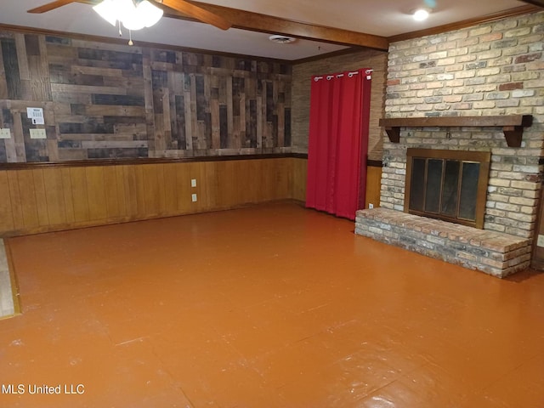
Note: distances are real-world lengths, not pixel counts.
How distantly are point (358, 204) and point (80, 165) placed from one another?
12.1ft

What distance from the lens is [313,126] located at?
5.85m

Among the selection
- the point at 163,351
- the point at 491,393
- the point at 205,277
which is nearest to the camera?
the point at 491,393

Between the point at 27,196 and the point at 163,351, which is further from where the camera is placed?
the point at 27,196

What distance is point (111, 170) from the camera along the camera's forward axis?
16.5 ft

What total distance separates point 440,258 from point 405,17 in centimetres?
241

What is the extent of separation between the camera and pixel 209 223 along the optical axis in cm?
524

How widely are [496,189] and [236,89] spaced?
12.7ft

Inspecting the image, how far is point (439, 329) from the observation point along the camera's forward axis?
2514mm

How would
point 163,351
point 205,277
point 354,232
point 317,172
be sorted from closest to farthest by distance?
point 163,351 → point 205,277 → point 354,232 → point 317,172

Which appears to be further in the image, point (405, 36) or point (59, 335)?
point (405, 36)

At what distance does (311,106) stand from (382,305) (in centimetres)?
377

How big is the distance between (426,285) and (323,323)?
1.16m

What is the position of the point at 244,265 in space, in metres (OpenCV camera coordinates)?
(-0.27, 0.59, 3.64)

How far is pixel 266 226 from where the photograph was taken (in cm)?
507

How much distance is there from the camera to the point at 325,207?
580cm

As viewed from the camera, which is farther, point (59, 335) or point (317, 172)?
point (317, 172)

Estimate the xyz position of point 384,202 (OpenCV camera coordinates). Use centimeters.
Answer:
(146, -2, 492)

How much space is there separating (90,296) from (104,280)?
0.30 m

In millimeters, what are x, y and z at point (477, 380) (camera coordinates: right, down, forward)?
(1083, 930, 1999)

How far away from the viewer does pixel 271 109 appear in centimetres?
633

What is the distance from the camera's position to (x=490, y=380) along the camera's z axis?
2.00 meters

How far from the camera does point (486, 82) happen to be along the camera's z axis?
12.2 ft
